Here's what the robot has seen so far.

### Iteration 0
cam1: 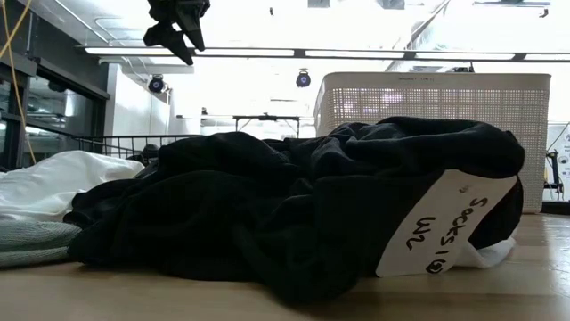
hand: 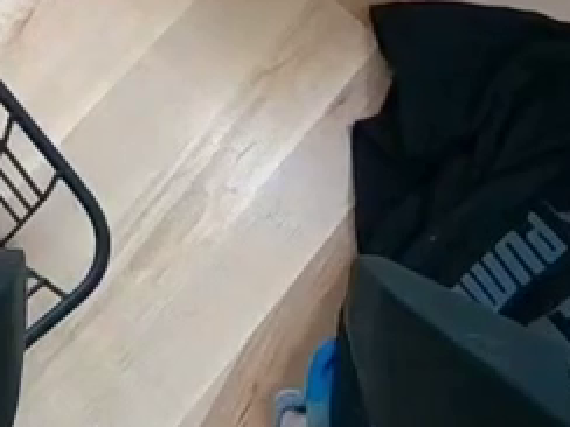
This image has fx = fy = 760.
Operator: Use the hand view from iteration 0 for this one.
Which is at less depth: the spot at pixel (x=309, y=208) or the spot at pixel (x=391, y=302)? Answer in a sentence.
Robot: In the depth comparison of the spot at pixel (x=309, y=208) and the spot at pixel (x=391, y=302), the closer one is the spot at pixel (x=391, y=302).
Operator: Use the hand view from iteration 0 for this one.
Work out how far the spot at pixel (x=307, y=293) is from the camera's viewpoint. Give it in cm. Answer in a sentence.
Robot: The distance between the camera and the spot at pixel (x=307, y=293) comes out to 40.2 centimeters.

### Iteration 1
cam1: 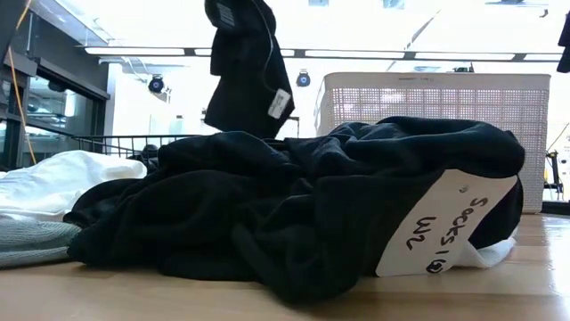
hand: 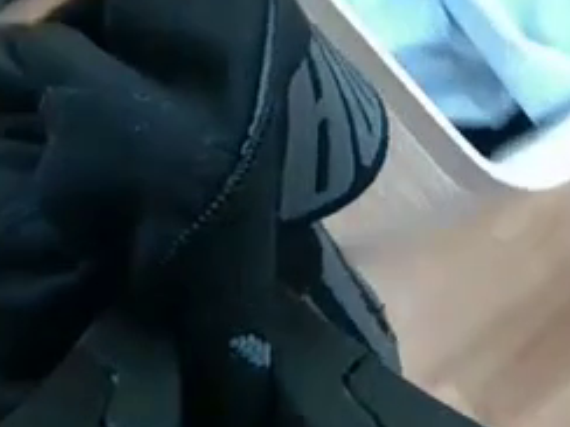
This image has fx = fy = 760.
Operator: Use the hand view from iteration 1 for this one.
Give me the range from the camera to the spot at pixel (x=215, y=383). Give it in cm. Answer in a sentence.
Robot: The distance from the camera to the spot at pixel (x=215, y=383) is 8.4 centimeters.
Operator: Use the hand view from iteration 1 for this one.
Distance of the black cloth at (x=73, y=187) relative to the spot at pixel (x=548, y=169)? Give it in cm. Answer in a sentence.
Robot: The distance separating the spot at pixel (x=548, y=169) and the black cloth at (x=73, y=187) is roughly 23.3 centimeters.
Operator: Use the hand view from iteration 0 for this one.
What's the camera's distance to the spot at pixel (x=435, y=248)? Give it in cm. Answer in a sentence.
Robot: Looking through the camera, the spot at pixel (x=435, y=248) is about 39.6 centimeters away.
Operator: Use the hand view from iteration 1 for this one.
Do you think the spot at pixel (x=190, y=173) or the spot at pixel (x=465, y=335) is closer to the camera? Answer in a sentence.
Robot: Between the spot at pixel (x=190, y=173) and the spot at pixel (x=465, y=335), the one more in the foreground is the spot at pixel (x=190, y=173).
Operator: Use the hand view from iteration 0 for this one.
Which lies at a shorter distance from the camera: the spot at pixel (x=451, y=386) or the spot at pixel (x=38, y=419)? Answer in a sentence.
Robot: In the depth comparison of the spot at pixel (x=451, y=386) and the spot at pixel (x=38, y=419), the closer one is the spot at pixel (x=451, y=386).
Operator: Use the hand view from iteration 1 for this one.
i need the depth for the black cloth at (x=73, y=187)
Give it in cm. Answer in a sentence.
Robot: Seen from the camera, the black cloth at (x=73, y=187) lies at a depth of 9.7 centimeters.
